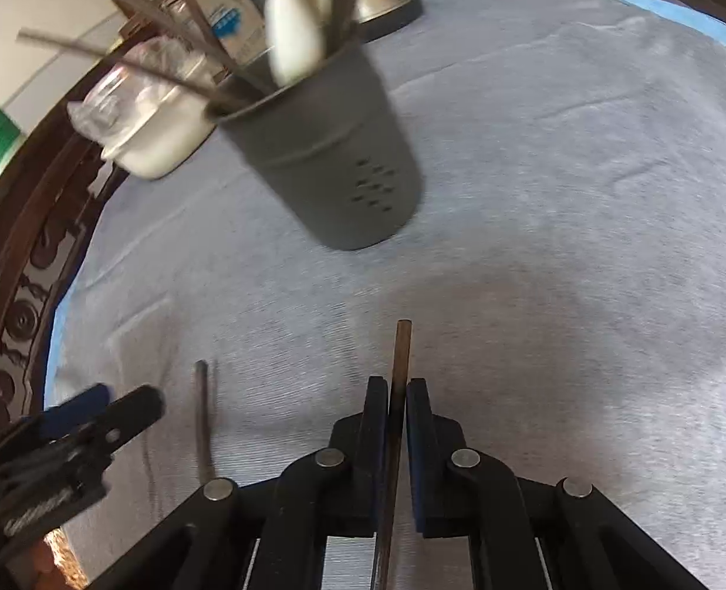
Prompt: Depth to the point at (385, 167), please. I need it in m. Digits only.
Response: 0.150

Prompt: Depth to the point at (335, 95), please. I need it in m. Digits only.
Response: 0.112

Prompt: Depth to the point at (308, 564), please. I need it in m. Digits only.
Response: 0.050

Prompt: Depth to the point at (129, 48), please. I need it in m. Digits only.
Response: 0.498

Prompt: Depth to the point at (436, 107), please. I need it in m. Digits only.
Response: 0.223

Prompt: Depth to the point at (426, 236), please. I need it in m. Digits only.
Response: 0.174

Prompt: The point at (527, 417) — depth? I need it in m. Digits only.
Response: 0.118

